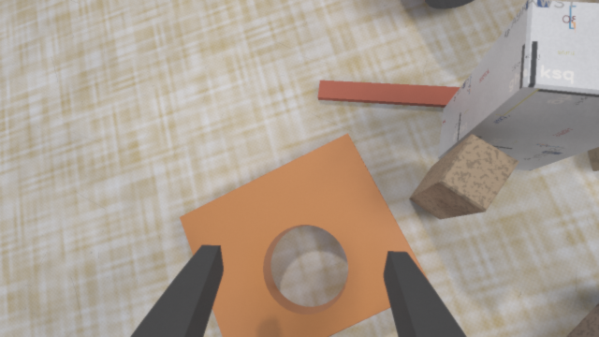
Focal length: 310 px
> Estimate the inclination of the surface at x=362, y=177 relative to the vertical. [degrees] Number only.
90
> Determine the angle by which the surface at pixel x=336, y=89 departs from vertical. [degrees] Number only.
90
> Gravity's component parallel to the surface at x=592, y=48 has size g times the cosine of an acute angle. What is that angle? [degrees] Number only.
90
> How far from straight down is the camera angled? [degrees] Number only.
15
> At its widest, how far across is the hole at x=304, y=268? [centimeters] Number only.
4.1
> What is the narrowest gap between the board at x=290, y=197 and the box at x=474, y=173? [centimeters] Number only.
1.4
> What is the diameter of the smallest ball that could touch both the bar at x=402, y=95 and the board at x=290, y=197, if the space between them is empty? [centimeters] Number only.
2.4
